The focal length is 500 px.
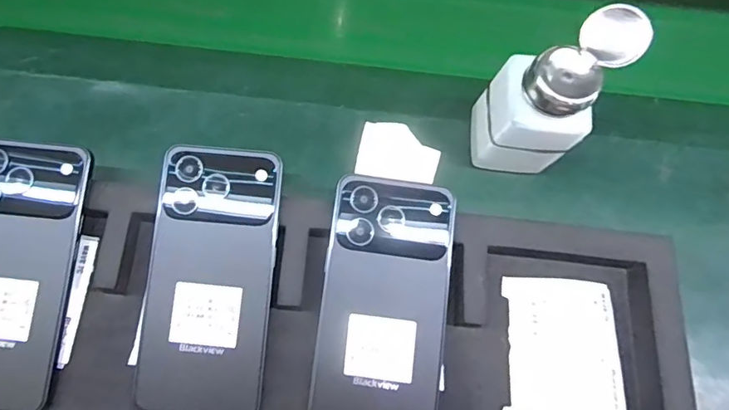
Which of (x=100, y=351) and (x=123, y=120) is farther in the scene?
(x=123, y=120)

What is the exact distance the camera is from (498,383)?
327 mm

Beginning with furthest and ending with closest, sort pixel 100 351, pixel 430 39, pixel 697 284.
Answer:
1. pixel 430 39
2. pixel 697 284
3. pixel 100 351

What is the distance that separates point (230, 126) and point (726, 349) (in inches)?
14.85

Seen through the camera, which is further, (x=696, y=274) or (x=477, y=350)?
(x=696, y=274)

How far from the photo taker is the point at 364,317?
30.6 cm

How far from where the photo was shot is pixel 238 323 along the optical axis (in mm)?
300

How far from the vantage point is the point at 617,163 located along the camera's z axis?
395 mm

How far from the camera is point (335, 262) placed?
12.15 inches

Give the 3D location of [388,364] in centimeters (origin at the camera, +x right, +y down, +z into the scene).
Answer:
(1.4, 9.5, 30.6)

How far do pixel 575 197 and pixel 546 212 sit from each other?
0.082 feet

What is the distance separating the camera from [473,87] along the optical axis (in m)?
0.391

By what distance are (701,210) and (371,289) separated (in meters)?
0.255

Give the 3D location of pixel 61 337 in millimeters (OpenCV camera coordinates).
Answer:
(-186, 81, 292)

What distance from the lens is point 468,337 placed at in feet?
1.076

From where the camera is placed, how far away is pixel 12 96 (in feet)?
1.170

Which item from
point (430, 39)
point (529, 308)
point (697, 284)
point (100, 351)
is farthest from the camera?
point (430, 39)

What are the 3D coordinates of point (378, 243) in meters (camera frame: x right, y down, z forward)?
(0.007, 0.023, 0.310)

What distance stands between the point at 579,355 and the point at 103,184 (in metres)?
0.330

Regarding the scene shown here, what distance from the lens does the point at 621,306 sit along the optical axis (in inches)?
13.82

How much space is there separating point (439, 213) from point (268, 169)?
0.364 ft

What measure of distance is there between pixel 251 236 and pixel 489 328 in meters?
0.164

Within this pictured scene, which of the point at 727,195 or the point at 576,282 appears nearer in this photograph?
the point at 576,282
